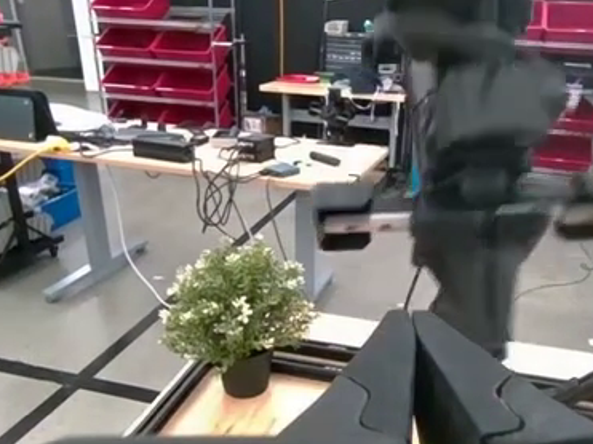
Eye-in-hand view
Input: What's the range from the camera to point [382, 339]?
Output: Approximately 8.7 cm.
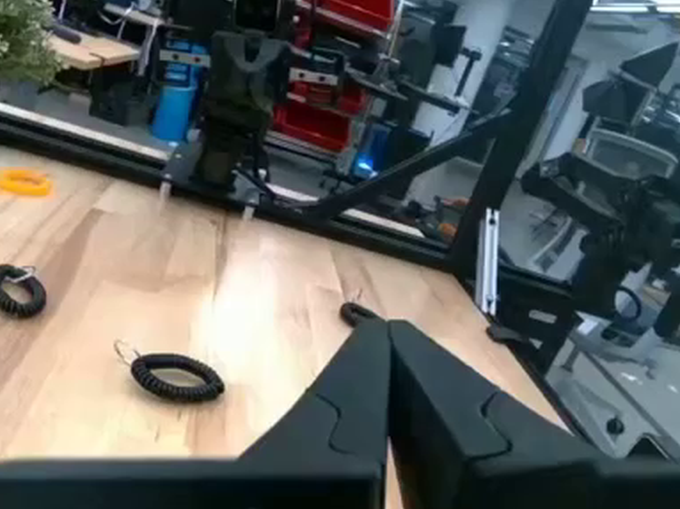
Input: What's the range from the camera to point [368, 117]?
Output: Approximately 449.6 cm.
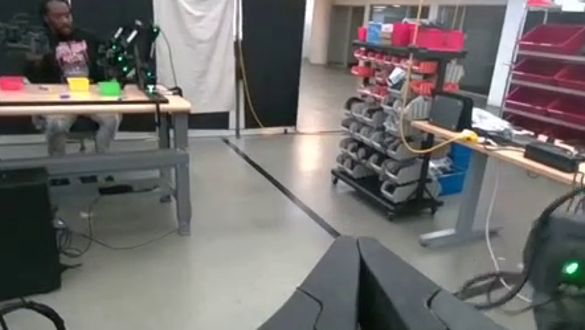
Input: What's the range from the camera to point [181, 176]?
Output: Approximately 270.9 cm.
